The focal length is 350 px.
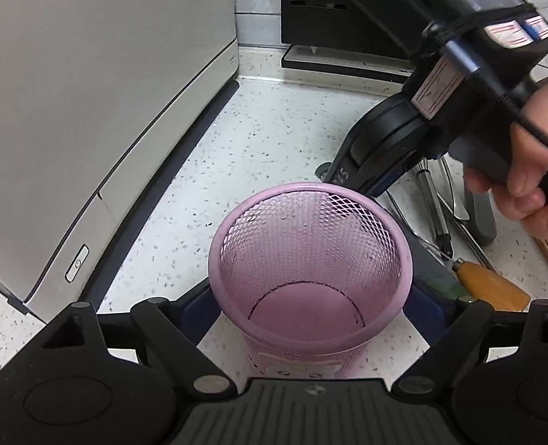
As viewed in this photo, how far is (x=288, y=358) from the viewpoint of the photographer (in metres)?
0.116

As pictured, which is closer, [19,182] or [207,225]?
[19,182]

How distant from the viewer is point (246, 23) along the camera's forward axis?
38.8cm

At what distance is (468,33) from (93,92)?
0.212 m

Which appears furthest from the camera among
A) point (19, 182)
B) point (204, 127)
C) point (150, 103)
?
point (204, 127)

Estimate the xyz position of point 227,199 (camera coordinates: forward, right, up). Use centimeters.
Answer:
(30.2, -4.1, 2.0)

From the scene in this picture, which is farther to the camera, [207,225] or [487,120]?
[207,225]

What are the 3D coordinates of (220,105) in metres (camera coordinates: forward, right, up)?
(0.390, -0.065, 0.135)

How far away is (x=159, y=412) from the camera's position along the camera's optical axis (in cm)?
5.4

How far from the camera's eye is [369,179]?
6.50 inches

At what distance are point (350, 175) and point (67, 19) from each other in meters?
0.183

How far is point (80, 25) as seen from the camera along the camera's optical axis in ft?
0.526

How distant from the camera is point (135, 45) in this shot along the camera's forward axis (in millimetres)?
218

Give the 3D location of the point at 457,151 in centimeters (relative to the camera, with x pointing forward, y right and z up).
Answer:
(15.3, 9.0, 3.4)

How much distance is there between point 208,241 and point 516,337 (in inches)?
9.08

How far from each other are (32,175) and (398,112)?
193mm

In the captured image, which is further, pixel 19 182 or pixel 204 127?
pixel 204 127

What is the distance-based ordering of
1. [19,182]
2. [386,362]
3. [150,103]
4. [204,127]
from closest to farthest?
[19,182] < [386,362] < [150,103] < [204,127]

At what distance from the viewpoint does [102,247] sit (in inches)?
9.62

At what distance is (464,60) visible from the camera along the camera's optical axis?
9.8 cm

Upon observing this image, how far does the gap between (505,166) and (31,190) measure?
0.246 metres

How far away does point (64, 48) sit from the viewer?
0.511 feet

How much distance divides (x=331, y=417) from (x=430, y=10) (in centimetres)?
13.2
